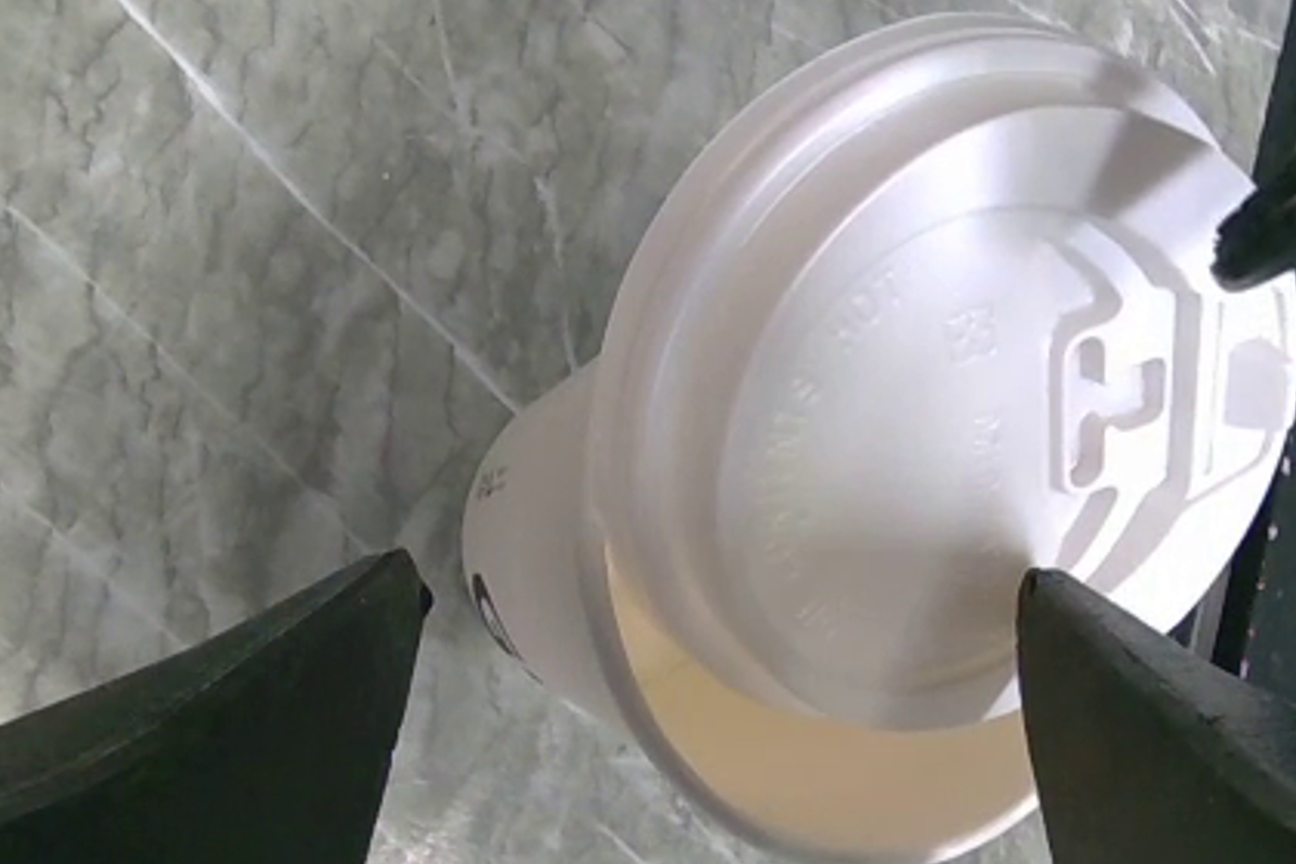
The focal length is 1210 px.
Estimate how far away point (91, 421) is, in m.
0.212
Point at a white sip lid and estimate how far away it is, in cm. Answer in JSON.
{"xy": [927, 356], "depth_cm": 13.0}
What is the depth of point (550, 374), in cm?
25.2
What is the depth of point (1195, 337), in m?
0.141
